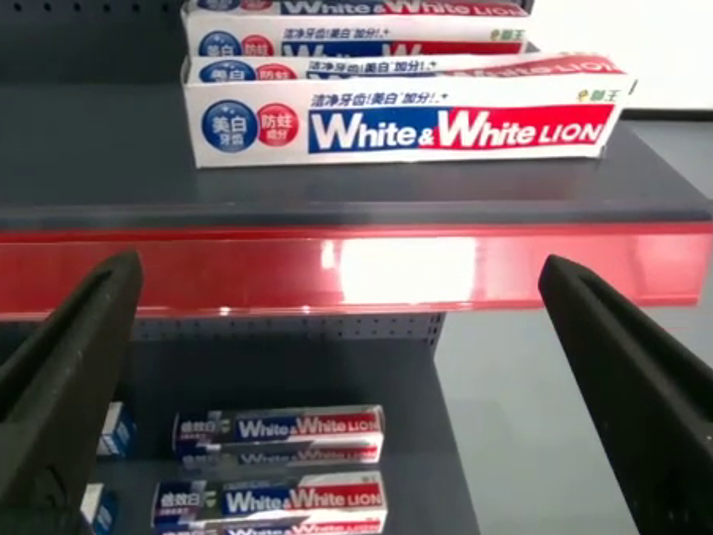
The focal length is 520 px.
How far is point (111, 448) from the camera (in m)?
0.58
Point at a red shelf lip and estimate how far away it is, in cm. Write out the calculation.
Location: (287, 270)
Opposite edges: (260, 229), (261, 315)
Size in pixels = √((261 − 260)² + (315 − 229)²) = 86 px
Real size ≈ 4.0 cm
Distance from the camera = focal length × real size ÷ size in pixels = 520 × 4.0 ÷ 86 = 24.2 cm
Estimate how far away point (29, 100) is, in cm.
32.8
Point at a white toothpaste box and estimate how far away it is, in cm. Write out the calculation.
Location: (253, 29)
Opposite edges: (186, 28), (526, 28)
Size in pixels = 526 − 186 = 340 px
Real size ≈ 20.8 cm
Distance from the camera = focal length × real size ÷ size in pixels = 520 × 20.8 ÷ 340 = 31.8 cm
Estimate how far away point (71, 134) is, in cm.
29.2
